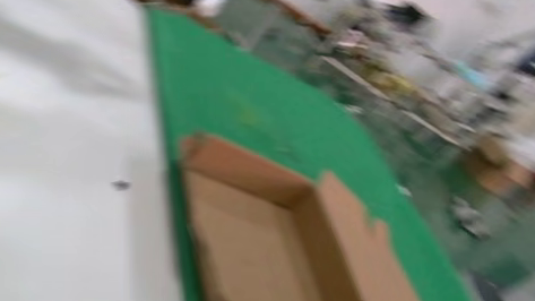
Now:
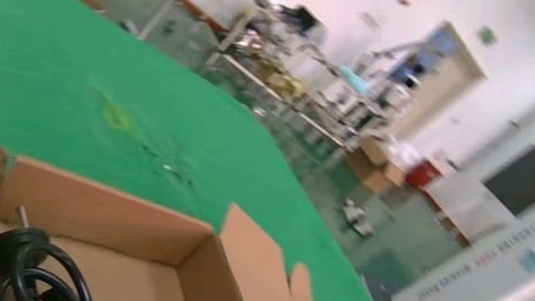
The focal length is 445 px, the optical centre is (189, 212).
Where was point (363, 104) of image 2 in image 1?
[481, 99]
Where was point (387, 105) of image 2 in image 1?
[510, 99]
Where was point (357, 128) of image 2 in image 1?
[475, 125]
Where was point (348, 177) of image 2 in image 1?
[462, 176]
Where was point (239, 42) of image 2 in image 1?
[342, 43]
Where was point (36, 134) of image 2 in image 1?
[203, 126]
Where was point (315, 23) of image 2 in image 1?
[423, 18]
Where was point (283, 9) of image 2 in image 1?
[390, 8]
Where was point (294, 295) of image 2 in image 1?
[375, 240]
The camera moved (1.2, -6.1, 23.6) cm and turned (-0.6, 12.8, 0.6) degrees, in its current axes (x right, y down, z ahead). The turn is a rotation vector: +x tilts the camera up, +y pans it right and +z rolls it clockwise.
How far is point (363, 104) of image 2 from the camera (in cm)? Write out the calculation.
In image 1: (481, 99)
Lens distortion: small
Corrected for the turn = (481, 99) rotated by (0.6, -12.8, -0.6) degrees = (355, 104)
Shift in x = 355 − 363 = -8 px, too small to triangulate
Depth ≈ 524.5 cm
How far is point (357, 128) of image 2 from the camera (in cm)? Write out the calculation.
In image 1: (475, 125)
Lens distortion: small
Corrected for the turn = (475, 125) rotated by (0.6, -12.8, -0.6) degrees = (350, 127)
Shift in x = 350 − 357 = -7 px, too small to triangulate
Depth ≈ 536.1 cm
